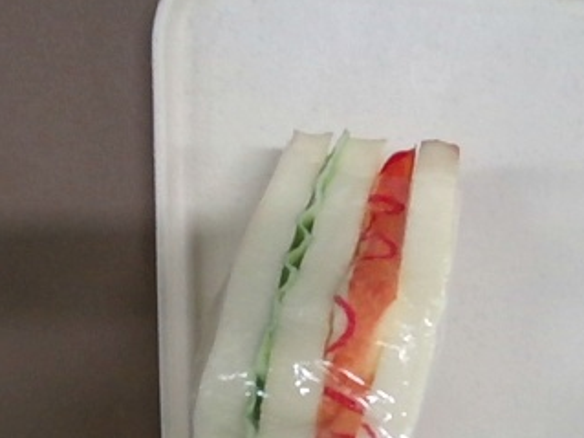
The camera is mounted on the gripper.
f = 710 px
point (134, 21) z-depth:
227 mm.
closer to viewer the sandwich at pixel (324, 393) vs point (63, 198):
The sandwich at pixel (324, 393).
distance from camera to point (222, 125):
228 mm.
estimated depth of point (292, 303):
155 mm.
distance camera to point (165, 22):
223 mm.
3D distance between point (292, 303) and the sandwich at pixel (324, 393):
22 mm.
